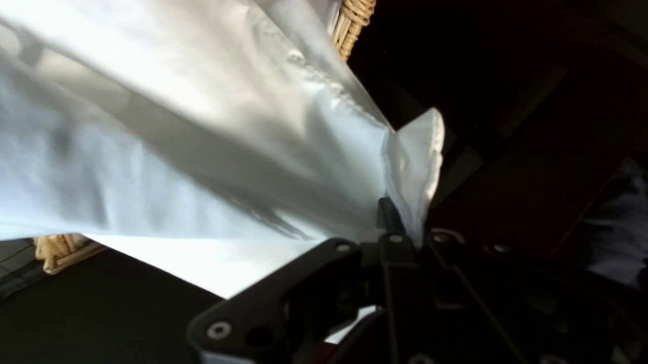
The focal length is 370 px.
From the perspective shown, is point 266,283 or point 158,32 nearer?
point 266,283

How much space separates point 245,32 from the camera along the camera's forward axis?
0.205 metres

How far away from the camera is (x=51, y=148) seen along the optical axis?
0.627 feet

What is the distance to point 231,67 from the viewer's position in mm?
205

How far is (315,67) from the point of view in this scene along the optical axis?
7.84 inches

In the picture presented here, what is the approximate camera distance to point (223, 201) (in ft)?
0.629

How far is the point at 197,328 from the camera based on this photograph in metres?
0.086

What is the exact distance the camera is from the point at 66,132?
0.192 metres

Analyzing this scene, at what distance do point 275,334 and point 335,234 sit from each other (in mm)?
95

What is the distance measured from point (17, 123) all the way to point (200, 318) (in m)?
0.169

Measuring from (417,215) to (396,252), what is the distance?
0.030 meters

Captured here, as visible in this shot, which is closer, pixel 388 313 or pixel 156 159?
pixel 388 313

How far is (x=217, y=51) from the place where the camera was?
20.4cm

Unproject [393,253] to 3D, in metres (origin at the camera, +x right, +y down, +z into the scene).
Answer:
(0.021, 0.022, 0.117)

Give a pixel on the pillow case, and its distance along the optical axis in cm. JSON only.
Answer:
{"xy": [243, 136], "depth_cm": 20.3}

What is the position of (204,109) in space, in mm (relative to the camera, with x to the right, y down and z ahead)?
(-67, -41, 203)

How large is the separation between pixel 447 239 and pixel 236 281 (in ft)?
0.443

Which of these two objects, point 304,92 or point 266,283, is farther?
point 304,92
